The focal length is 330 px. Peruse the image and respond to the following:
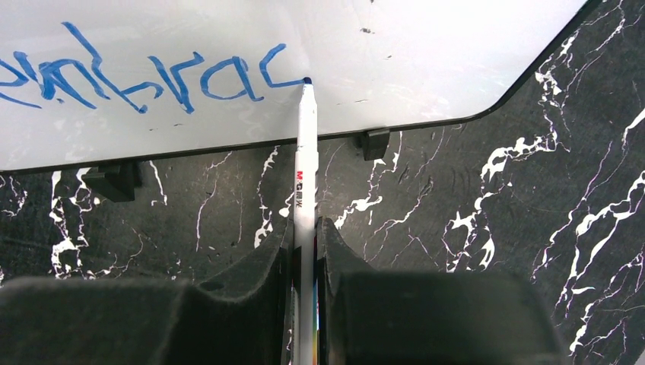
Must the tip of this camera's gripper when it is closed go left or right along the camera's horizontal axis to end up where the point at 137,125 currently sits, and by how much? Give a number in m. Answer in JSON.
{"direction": "left", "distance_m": 0.081}

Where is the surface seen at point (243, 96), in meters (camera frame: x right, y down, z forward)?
(-0.035, -0.039, 0.146)

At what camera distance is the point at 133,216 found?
8.65 inches

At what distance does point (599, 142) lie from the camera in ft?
0.837

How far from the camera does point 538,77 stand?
0.233m

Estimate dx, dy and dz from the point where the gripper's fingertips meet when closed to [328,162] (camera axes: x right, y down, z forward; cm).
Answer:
(1.2, -3.4, 7.9)

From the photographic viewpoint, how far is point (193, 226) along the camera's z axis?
0.227 metres

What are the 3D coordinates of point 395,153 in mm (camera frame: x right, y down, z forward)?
(51, -23, 234)

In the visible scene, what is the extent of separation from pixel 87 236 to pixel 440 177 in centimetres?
24.9

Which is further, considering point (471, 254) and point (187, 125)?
point (471, 254)

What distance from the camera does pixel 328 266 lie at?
0.285 ft

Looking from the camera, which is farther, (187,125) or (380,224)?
(380,224)

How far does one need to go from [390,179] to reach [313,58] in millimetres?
130

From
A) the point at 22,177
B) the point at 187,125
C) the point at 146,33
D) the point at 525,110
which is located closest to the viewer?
the point at 146,33

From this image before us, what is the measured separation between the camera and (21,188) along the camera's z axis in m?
0.205

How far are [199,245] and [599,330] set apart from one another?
0.368 m

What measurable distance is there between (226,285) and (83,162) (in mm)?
162

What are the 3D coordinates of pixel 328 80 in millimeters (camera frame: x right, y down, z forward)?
(2, -46, 143)

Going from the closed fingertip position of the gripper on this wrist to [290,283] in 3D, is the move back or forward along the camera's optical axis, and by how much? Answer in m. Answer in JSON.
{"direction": "back", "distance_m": 0.033}

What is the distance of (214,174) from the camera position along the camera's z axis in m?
0.220

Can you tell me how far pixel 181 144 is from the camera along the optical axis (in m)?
0.179

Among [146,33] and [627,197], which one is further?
[627,197]

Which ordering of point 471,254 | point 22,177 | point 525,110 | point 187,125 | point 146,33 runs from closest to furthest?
point 146,33 < point 187,125 < point 22,177 < point 525,110 < point 471,254

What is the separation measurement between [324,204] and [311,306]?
11.3cm

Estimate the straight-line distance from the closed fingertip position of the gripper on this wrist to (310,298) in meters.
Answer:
0.033

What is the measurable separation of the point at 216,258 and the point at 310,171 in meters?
0.135

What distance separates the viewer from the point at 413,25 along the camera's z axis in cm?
11.8
